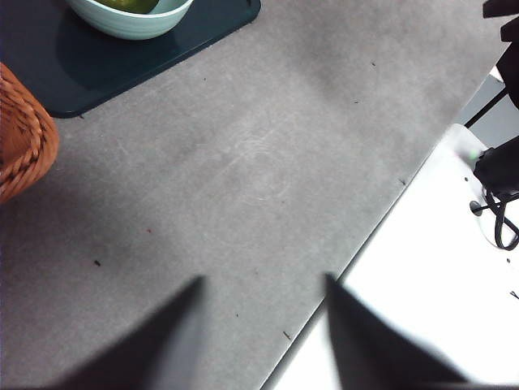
**Which is the shorter reach from the fingertips, the dark tray at (75, 67) or the brown wicker basket at (29, 140)?**
the brown wicker basket

**How much up or down, in gripper terms, separates the jaws' aim from the bowl at (117, 23)?**
9.7 cm up

**Would a move to the left bring the gripper in line with the bowl at (117, 23)?**
yes

**Could you estimate how far the bowl at (117, 23) is from the camera?**
approximately 30.8 cm

